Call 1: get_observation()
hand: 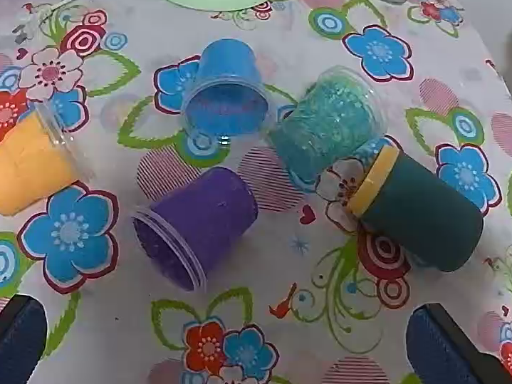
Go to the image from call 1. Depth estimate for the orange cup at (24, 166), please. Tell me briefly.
I'd say 30.5 cm.
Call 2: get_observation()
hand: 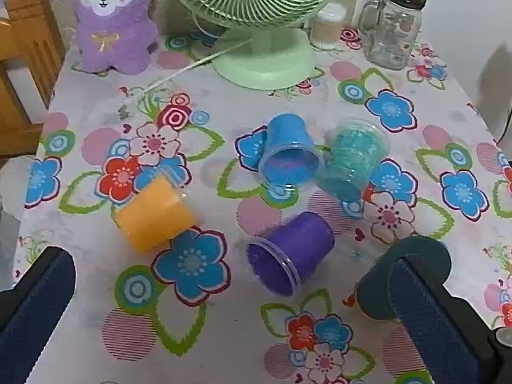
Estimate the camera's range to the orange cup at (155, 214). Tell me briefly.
Depth: 37.7 cm.
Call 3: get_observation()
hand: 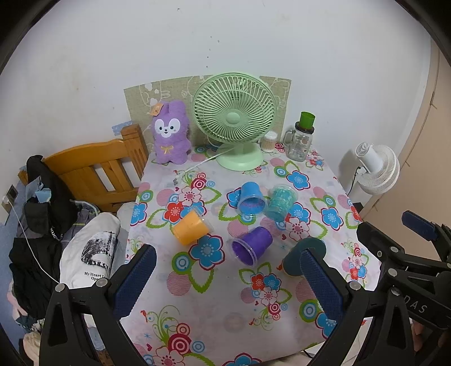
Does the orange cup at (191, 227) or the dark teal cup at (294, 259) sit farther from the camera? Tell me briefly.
The orange cup is farther.
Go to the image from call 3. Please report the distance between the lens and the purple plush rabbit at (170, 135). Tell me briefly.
It's roughly 52.7 cm from the lens.
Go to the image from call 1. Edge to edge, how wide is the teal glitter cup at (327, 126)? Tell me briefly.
6.0 cm
